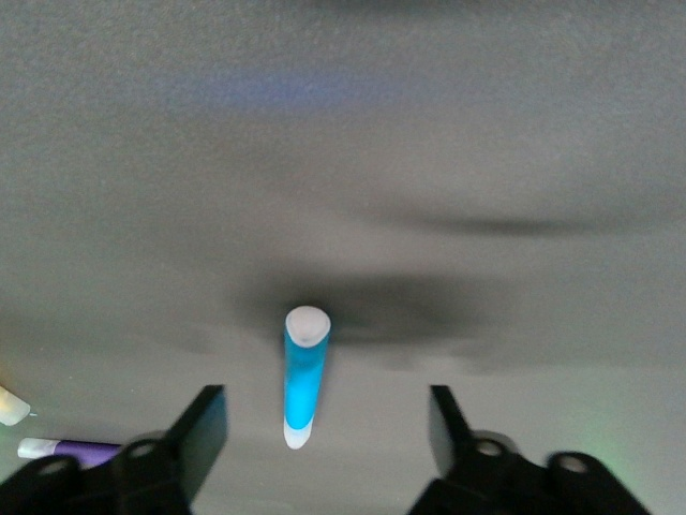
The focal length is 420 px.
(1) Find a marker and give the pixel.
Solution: <303, 374>
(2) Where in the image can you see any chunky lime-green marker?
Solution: Chunky lime-green marker not found.
